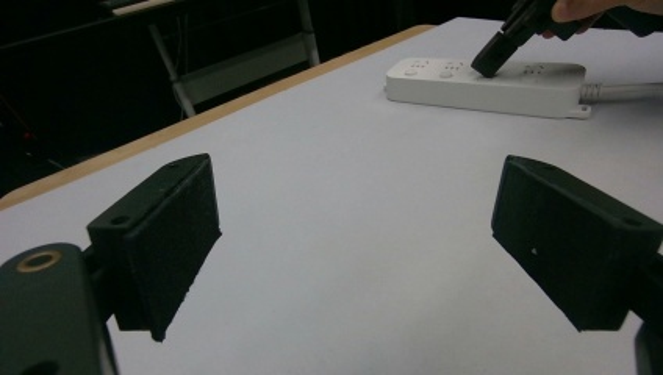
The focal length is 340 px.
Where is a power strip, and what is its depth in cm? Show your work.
Pixel: (532, 89)
Edge pixels: (387, 84), (579, 91)
Span in pixels = √((579 - 387)² + (91 - 84)²) = 192 px
Physical span ≈ 19.6 cm
Distance from the camera = focal length × physical span / span in pixels = 340 × 19.6 / 192 = 34.7 cm
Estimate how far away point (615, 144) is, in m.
0.290
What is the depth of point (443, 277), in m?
0.217
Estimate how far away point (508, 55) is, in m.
0.337
